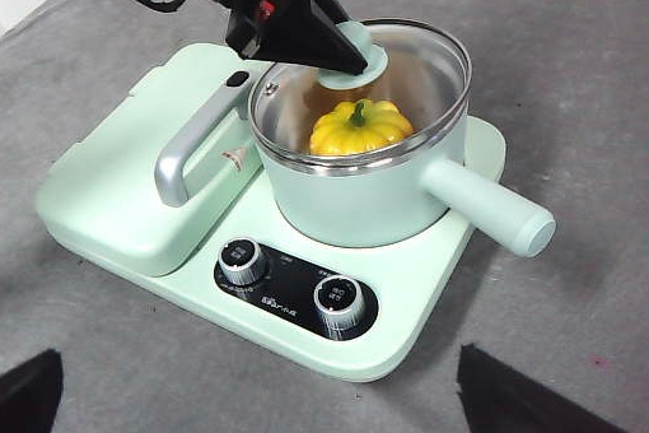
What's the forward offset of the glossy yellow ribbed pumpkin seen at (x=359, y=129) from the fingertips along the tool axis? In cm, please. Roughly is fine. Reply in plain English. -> The glossy yellow ribbed pumpkin seen at (x=359, y=129) lies ahead of the gripper tips, along the gripper axis, by 33 cm.
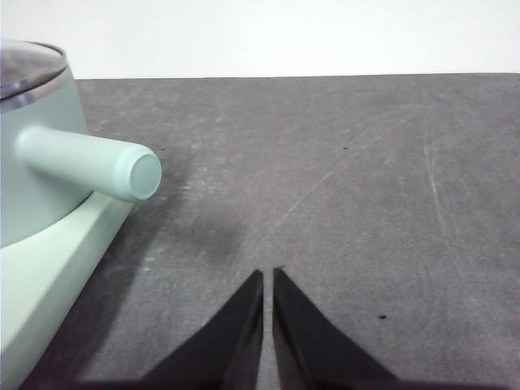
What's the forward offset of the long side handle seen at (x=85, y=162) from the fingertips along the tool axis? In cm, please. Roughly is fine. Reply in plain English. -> The long side handle seen at (x=85, y=162) lies ahead of the gripper tips, along the gripper axis, by 8 cm.
